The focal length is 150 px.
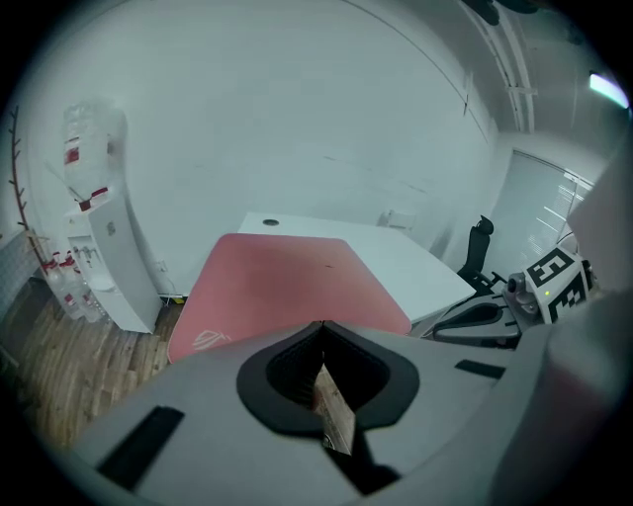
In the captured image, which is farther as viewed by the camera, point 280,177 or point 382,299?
point 280,177

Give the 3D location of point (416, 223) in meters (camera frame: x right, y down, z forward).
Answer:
(0.969, -0.261, 1.299)

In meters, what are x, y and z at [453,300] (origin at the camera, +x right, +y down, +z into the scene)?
(0.439, 0.165, 0.372)

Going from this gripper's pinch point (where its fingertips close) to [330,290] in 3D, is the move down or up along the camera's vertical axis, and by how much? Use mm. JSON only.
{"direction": "down", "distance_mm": 35}

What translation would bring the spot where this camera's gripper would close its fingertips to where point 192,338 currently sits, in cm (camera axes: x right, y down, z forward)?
(-19.8, 8.0, 5.6)

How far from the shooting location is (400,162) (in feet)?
2.94

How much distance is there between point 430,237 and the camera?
1.53 metres

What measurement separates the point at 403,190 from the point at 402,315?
107.5cm

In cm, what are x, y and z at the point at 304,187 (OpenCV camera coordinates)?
(-7.7, -35.0, 78.7)

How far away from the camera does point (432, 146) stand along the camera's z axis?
0.90 meters

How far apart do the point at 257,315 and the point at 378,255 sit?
17.92 inches

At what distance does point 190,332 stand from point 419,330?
0.86 meters

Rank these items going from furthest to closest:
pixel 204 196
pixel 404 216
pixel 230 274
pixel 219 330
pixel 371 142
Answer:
pixel 404 216, pixel 371 142, pixel 204 196, pixel 230 274, pixel 219 330

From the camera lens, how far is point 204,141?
49.5 cm

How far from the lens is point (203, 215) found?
0.67m

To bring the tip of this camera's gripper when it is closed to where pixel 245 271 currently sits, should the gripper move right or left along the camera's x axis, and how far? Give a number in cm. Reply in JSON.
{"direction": "left", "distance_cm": 17.3}

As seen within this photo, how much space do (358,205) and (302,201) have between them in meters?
0.39

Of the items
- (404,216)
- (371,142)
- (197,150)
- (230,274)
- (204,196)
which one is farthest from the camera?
(404,216)

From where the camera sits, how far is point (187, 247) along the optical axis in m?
0.71

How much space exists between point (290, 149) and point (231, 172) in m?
0.31

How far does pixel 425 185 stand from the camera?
1086mm

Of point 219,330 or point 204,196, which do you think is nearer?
point 219,330

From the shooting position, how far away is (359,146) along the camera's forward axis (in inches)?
29.83

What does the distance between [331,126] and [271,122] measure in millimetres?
312

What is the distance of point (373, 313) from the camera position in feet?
0.94

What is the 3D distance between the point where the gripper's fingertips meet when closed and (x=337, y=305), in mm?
193
